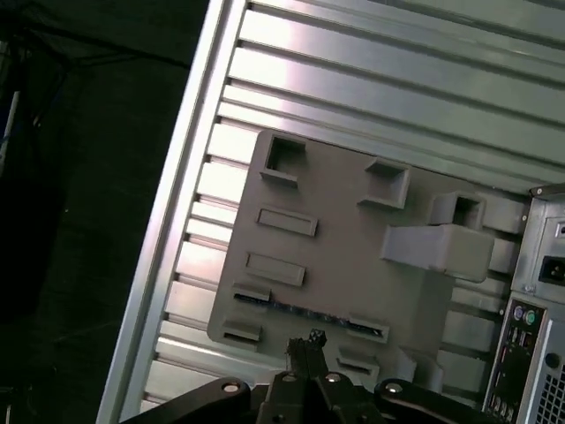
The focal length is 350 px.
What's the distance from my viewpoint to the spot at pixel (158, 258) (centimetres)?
roughly 34.4 centimetres
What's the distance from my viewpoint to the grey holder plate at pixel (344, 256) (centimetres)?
roughly 33.2 centimetres
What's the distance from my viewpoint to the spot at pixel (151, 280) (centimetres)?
roughly 34.2 centimetres
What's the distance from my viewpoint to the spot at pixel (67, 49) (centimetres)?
roughly 114.2 centimetres
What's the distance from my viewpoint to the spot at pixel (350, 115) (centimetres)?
roughly 34.5 centimetres
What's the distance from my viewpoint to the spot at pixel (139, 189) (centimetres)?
roughly 117.4 centimetres
